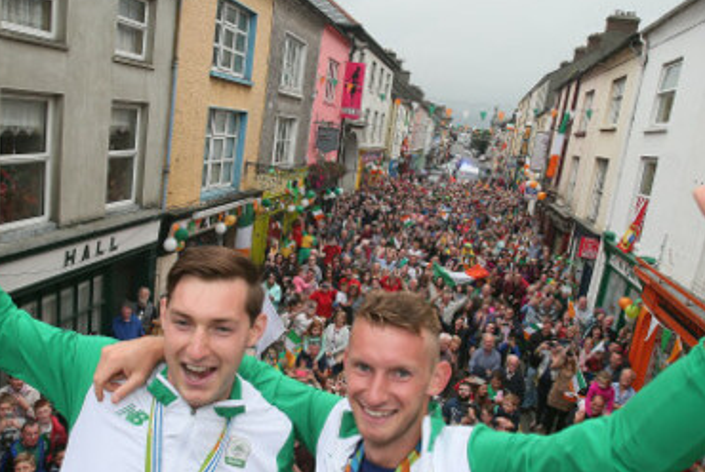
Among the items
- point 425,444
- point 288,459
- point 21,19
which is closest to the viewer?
point 425,444

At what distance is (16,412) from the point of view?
656 cm

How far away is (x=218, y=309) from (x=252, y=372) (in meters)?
0.60

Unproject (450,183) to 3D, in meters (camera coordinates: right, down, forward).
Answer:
(7.74, -4.19, 44.57)

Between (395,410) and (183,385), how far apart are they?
2.53 feet

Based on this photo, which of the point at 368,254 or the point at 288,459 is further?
the point at 368,254

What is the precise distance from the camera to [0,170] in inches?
322

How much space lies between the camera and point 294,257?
721 inches

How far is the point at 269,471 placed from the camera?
2.11m

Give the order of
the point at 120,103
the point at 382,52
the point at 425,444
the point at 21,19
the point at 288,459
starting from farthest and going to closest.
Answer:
the point at 382,52 > the point at 120,103 > the point at 21,19 > the point at 288,459 > the point at 425,444

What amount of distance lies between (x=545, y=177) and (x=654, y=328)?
666 inches

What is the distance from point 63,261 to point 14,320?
7941 millimetres

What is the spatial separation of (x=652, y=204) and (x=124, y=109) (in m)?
11.3

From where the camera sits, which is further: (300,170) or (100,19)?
(300,170)

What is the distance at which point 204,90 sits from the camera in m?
13.3

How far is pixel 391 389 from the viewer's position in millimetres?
1860

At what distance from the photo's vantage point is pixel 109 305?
11448 mm

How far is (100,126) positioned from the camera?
9846 mm

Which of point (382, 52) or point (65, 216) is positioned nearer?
point (65, 216)

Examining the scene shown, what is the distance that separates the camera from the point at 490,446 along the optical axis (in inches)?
70.2

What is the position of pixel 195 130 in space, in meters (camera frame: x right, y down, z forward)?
(-3.80, -2.54, 13.19)

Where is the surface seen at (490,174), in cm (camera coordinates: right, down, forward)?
(1714, -776, 7006)

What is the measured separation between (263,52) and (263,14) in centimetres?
105
